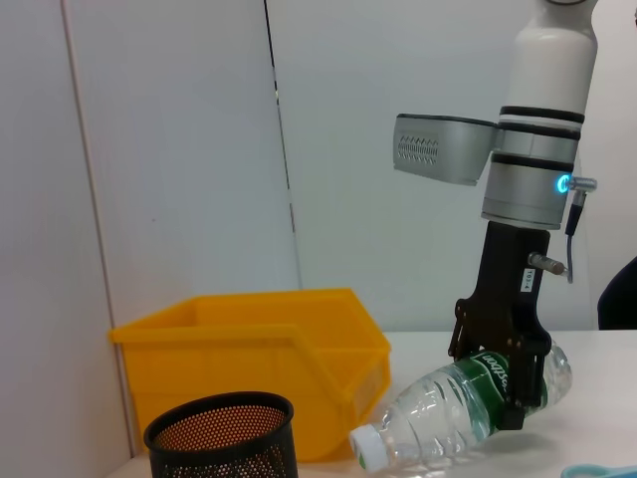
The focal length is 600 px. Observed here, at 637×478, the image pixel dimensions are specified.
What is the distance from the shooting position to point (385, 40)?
2.754ft

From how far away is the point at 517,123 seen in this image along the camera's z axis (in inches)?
17.10

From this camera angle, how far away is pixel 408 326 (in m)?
0.88

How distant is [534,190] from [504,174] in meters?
0.02

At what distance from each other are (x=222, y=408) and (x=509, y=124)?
0.912ft

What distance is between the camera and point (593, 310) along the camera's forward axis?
2.651ft

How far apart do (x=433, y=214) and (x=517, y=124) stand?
1.373 feet

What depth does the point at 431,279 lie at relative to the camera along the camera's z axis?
2.828ft

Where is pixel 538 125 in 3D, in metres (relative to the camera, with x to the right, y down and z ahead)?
(0.159, -0.081, 0.428)

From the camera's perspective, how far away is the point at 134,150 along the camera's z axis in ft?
1.96

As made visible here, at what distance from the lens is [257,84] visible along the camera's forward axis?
0.85 metres

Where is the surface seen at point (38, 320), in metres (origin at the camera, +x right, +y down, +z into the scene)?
(-0.212, 0.061, 0.476)

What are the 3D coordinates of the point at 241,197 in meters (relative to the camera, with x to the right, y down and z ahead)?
(-0.090, -0.057, 0.782)

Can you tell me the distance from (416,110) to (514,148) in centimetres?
42.0

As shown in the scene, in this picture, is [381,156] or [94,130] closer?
[94,130]

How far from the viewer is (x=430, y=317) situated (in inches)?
34.21

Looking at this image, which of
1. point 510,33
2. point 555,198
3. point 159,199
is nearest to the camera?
point 555,198

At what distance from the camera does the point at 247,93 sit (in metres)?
0.82

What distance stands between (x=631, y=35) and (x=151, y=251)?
161.5 cm

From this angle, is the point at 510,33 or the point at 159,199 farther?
the point at 510,33

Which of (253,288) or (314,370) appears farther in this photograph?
(253,288)

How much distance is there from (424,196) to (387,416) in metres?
0.46

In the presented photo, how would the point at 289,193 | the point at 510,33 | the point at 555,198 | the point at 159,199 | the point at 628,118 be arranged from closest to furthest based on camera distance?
the point at 555,198 → the point at 159,199 → the point at 510,33 → the point at 289,193 → the point at 628,118
